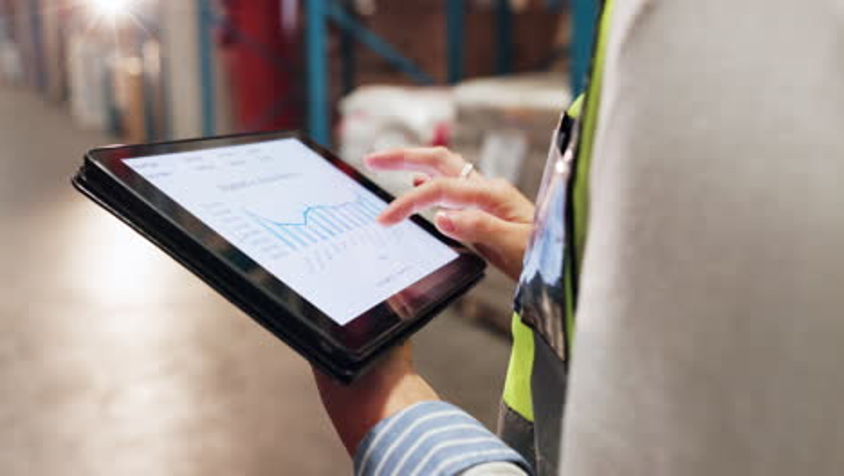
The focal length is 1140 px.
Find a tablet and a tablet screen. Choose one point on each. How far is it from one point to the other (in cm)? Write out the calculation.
Tablet: at (285, 238), depth ≈ 63.0 cm
Tablet screen: at (298, 222), depth ≈ 65.4 cm
Difference in the image plane ≈ 1.0 cm
Depth difference = 65.4 - 63.0 = 2.4 cm
Straight-line distance = sqrt(difference in the image plane^2 + depth difference^2) = sqrt(1.0^2 + 2.4^2) = 2.6 cm
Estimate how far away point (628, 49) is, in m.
0.46
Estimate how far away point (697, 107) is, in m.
0.46
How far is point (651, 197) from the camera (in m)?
0.46
